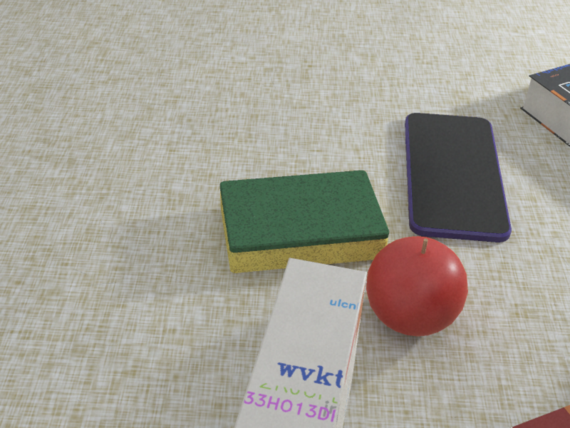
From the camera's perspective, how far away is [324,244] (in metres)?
0.511

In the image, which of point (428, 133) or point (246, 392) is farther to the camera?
point (428, 133)

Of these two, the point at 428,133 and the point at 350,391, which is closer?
the point at 350,391

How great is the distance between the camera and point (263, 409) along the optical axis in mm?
326

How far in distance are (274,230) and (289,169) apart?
4.07 inches

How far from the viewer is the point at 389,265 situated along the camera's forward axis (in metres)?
0.456

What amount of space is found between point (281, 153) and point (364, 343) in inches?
7.87

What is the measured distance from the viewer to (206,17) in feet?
2.590

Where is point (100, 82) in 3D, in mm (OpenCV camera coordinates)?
(-165, -118, 691)

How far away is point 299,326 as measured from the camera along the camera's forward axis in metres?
0.361

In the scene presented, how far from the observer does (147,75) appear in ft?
2.306

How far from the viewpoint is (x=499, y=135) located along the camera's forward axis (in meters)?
0.647

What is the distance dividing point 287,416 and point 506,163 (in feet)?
1.198

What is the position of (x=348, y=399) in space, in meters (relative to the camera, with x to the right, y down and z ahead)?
(0.036, 0.106, 0.440)

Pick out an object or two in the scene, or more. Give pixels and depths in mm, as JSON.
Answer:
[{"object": "phone", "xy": [454, 179], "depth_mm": 587}]

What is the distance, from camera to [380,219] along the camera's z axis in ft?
1.719

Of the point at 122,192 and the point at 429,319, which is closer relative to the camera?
the point at 429,319

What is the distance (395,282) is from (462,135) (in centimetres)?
22.3
